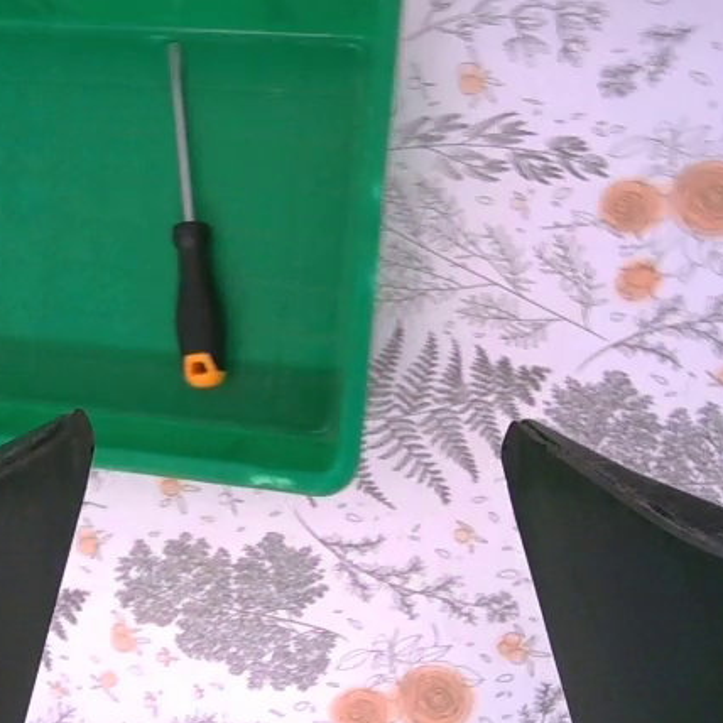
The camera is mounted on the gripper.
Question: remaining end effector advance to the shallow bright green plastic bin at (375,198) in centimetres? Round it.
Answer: 16

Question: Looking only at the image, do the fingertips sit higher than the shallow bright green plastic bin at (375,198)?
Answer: no

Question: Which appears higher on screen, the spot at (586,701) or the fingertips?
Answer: the fingertips

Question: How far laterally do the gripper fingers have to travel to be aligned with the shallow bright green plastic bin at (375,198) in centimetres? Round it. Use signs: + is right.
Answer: 3

